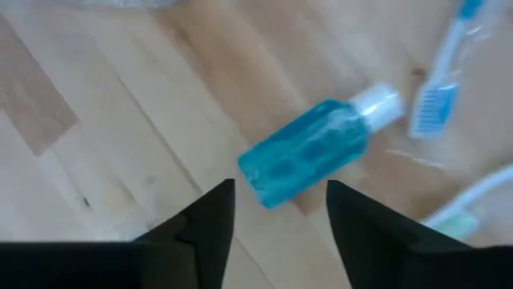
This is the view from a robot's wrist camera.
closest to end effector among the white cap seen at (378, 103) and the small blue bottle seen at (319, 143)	The small blue bottle
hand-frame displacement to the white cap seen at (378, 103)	Right: 5.8 cm, then up: 2.7 cm, then forward: 5.0 cm
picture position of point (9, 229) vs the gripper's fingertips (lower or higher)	Lower
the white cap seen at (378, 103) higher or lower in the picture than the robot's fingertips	Higher
